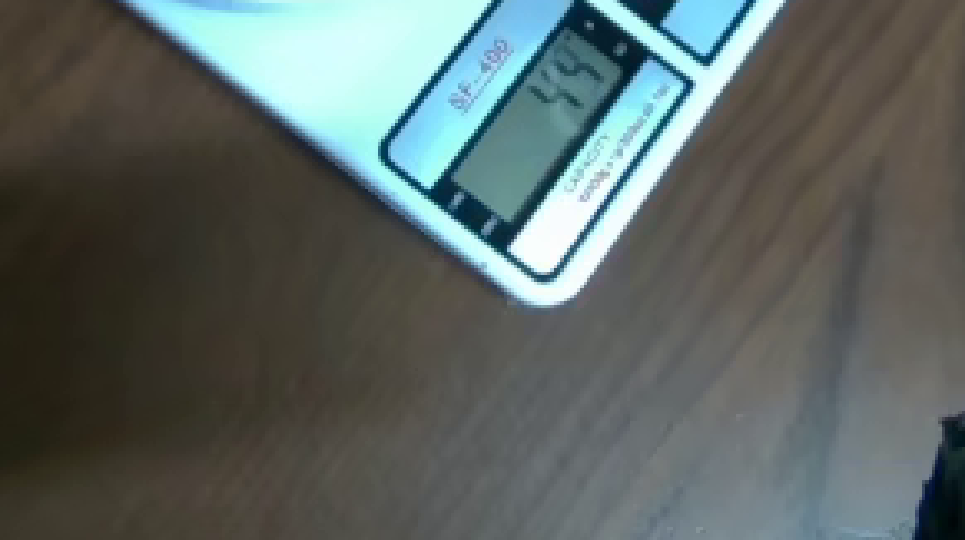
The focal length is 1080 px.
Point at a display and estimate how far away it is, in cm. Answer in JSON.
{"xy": [568, 84], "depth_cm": 28.1}
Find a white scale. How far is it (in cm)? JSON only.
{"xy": [489, 18], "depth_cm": 28.3}
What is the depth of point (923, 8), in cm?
30.7
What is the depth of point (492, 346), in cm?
27.8
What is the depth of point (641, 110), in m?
0.28
